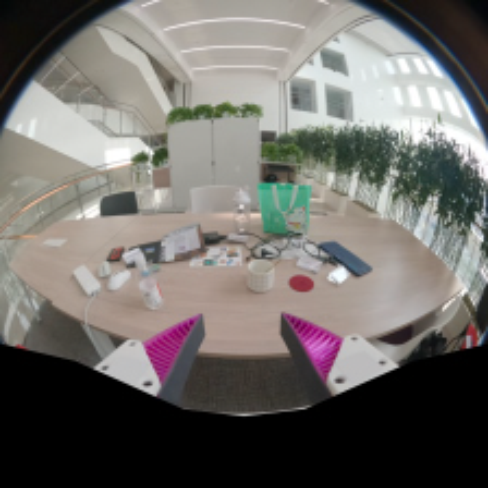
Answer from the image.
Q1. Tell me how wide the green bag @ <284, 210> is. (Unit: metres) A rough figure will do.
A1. 0.24 m

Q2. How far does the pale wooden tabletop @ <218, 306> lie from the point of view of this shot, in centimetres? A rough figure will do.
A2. 54 cm

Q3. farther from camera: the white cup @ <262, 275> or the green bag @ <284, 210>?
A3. The green bag

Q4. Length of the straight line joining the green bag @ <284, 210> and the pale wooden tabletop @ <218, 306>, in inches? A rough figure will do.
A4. 23 in

